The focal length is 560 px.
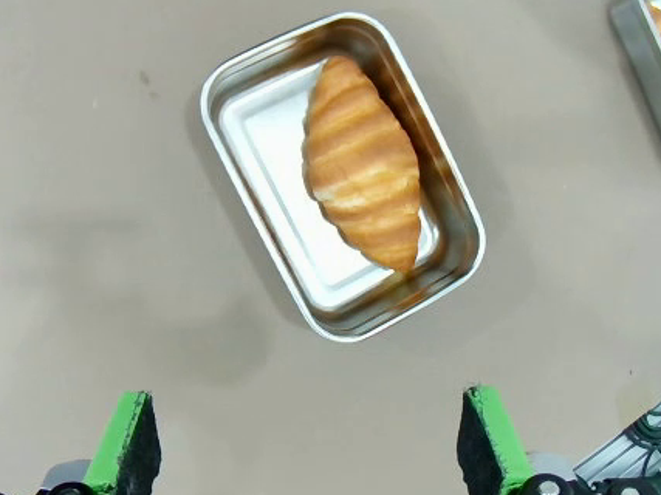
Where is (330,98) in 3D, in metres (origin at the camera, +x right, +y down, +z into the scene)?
(0.001, -0.095, 0.348)

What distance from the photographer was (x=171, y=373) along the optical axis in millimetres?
365

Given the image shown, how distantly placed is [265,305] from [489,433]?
0.275m

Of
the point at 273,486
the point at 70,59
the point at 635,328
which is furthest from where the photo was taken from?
the point at 635,328

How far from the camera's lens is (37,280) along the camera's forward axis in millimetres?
343

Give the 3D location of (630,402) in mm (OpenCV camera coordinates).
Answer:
(276, 140, 450)

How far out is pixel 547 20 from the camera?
0.412 m

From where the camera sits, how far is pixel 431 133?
33.7 centimetres

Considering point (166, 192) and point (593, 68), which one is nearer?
point (166, 192)

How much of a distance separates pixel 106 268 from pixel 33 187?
75 mm

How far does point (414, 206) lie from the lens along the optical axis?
13.94 inches

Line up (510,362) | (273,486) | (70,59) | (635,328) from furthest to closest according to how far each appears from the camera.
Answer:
(635,328)
(510,362)
(273,486)
(70,59)

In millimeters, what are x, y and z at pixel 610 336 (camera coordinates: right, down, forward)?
(242, 76, 439)

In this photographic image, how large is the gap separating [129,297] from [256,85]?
0.165 metres

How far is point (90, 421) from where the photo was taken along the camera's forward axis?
0.355 metres

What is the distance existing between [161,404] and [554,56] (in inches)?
15.79

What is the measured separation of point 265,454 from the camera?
38.2cm

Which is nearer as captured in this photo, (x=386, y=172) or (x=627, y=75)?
(x=386, y=172)

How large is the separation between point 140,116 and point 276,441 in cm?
24.5

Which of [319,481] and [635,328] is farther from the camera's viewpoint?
[635,328]

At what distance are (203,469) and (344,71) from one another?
0.951 feet

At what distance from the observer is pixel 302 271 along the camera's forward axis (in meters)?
0.376

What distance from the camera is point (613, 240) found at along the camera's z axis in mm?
434
